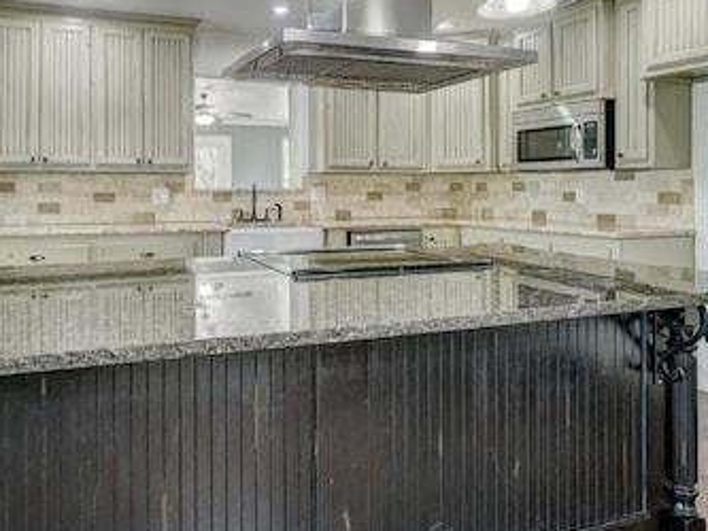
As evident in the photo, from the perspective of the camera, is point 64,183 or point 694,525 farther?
point 64,183

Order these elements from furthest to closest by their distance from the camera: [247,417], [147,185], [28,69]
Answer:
[147,185]
[28,69]
[247,417]

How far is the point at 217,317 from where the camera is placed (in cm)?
136

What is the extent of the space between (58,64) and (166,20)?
0.80 metres

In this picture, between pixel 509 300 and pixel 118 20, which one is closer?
pixel 509 300

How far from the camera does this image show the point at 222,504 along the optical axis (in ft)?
5.22

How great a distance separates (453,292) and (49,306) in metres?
1.03

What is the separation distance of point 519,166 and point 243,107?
7.54ft

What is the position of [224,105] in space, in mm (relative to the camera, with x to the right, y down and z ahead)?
(-1130, -1390, 5226)

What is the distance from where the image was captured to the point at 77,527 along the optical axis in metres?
1.44

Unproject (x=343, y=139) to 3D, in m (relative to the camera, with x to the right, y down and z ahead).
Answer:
(-0.10, -0.97, 4.75)

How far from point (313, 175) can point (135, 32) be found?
1751 millimetres

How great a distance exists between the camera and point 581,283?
1946mm

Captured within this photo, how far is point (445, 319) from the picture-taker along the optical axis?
141cm

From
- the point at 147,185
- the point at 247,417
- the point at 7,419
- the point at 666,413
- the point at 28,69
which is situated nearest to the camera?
the point at 7,419

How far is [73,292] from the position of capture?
1652mm

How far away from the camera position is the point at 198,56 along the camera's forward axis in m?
4.53

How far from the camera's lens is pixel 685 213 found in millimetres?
3987

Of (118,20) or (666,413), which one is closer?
(666,413)

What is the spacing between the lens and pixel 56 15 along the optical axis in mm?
3757

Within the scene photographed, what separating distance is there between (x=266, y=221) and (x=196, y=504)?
3.40 metres

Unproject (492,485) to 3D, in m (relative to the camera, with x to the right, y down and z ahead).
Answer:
(0.38, 0.62, 1.96)

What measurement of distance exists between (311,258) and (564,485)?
1.08m
